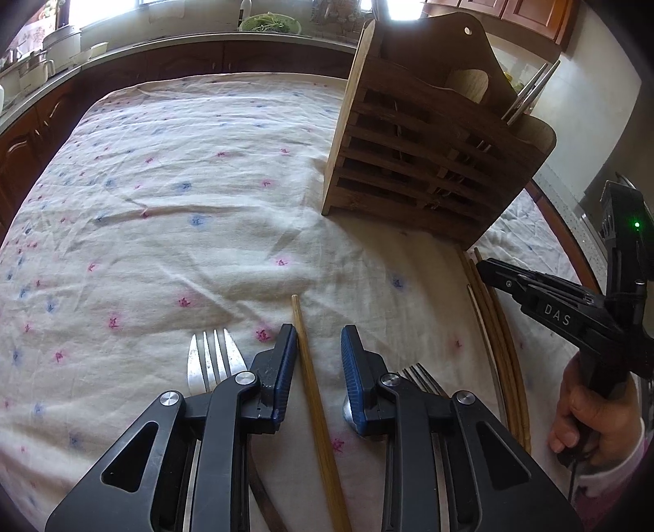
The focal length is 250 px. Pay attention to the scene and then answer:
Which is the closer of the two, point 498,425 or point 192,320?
point 498,425

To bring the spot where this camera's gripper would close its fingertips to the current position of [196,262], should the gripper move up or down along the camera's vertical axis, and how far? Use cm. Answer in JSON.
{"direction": "up", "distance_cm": 3.9}

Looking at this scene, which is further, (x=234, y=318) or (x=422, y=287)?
(x=422, y=287)

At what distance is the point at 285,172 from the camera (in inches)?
7.83

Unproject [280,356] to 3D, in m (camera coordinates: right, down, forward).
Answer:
(-0.013, 0.034, 0.093)

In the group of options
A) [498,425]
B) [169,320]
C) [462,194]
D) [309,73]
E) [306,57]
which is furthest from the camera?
[309,73]

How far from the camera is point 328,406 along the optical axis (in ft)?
0.359

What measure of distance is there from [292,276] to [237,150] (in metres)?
0.140

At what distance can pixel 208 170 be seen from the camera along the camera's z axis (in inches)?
7.22

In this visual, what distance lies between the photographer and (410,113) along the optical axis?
11.3 cm

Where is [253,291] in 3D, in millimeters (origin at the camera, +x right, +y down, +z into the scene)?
(-33, 12, 135)

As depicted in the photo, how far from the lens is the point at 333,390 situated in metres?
0.115

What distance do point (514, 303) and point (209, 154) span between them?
0.311 m

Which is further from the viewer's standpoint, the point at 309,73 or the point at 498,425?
the point at 309,73

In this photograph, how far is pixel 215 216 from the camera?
158 mm

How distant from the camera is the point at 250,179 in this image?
185mm

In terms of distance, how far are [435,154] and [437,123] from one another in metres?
0.021

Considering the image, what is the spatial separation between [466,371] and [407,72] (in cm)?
17.9

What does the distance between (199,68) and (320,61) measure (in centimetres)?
51.3

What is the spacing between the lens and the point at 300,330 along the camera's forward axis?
0.420 feet

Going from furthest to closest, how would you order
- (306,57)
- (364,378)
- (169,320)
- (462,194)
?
(306,57) → (462,194) → (169,320) → (364,378)

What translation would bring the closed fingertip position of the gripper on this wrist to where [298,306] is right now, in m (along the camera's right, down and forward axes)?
(-0.008, -0.014, 0.005)

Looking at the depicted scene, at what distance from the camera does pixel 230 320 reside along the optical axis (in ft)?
0.404

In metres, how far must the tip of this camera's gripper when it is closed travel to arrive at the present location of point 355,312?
0.028

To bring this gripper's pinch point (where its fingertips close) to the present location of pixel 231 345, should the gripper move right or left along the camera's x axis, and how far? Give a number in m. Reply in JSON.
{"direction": "left", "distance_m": 0.040}

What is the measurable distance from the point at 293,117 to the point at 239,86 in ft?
0.423

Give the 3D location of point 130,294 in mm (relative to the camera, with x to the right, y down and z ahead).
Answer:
(-104, 15, 115)
